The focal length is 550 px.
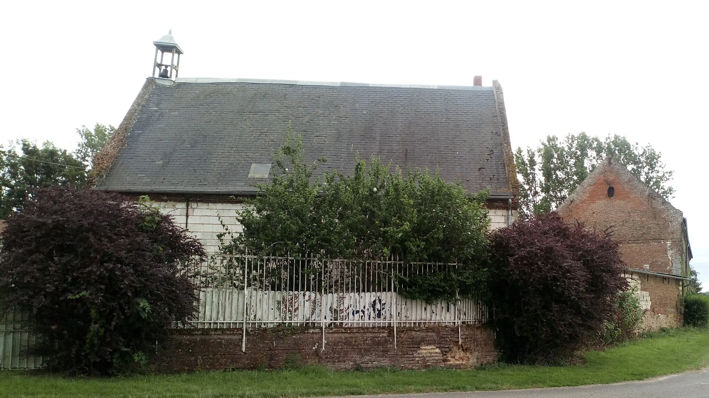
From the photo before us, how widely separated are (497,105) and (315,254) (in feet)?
38.1

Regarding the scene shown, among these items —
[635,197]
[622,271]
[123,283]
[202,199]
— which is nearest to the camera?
[123,283]

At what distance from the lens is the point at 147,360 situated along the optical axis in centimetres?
947

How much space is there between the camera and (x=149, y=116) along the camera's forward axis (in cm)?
1961

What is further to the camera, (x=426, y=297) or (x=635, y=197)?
(x=635, y=197)

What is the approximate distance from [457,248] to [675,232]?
1991 centimetres

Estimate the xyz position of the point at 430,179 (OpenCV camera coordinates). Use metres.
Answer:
(1.65, -0.43, 11.99)

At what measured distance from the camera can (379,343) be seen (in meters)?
10.8

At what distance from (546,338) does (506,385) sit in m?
2.44

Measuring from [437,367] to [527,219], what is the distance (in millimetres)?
4133

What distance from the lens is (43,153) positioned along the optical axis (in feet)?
99.3

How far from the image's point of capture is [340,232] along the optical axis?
11.1 meters

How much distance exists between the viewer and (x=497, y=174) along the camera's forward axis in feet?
55.5

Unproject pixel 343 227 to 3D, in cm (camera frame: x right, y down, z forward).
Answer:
(-23, 57, 1119)

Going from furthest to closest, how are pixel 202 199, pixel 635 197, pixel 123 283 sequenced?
pixel 635 197 > pixel 202 199 > pixel 123 283

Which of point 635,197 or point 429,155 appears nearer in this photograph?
point 429,155

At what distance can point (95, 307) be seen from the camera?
868 centimetres

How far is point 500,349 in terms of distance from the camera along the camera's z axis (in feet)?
40.0

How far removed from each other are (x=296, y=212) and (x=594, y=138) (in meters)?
40.5

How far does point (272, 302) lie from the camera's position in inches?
411

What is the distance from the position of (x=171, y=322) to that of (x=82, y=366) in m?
1.56

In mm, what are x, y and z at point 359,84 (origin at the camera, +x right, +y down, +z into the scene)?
(186, -4573, 22047)

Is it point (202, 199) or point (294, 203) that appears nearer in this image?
point (294, 203)
